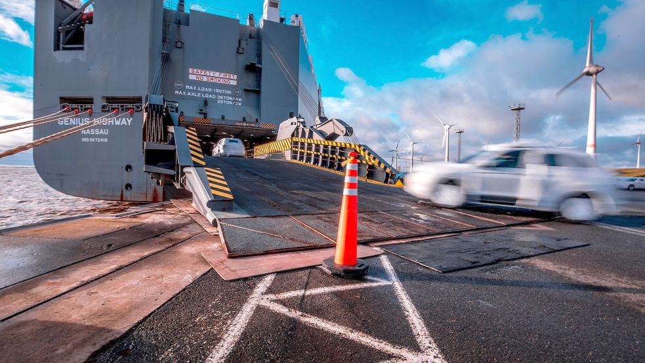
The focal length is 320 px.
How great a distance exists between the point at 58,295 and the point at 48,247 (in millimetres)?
2253

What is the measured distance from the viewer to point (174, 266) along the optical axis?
146 inches

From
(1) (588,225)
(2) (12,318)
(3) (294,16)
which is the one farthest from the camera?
(3) (294,16)

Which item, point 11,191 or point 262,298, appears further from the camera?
point 11,191

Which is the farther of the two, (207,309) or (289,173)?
(289,173)

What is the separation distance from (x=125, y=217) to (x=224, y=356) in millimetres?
6592

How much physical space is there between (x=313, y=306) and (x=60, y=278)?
2.69m

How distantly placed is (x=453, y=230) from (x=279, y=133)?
64.9 feet

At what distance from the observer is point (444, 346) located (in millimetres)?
2092

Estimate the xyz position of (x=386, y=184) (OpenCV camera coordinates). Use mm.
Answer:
(2604, 133, 13008)

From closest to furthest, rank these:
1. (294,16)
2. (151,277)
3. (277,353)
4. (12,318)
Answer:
(277,353)
(12,318)
(151,277)
(294,16)

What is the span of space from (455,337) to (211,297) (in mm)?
1974

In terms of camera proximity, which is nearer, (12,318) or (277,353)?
(277,353)

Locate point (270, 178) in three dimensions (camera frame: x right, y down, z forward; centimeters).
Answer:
(-183, -12, 1135)

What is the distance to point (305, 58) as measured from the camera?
2961cm

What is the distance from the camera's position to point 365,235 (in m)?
5.00

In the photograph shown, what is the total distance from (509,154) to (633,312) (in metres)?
5.21

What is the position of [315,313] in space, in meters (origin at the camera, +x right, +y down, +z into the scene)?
(-0.06, 1.04, 2.53)

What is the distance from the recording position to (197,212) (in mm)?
7664

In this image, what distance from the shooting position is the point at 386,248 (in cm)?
448

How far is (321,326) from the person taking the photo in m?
2.32

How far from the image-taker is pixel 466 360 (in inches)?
76.6

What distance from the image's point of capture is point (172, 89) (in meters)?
20.9
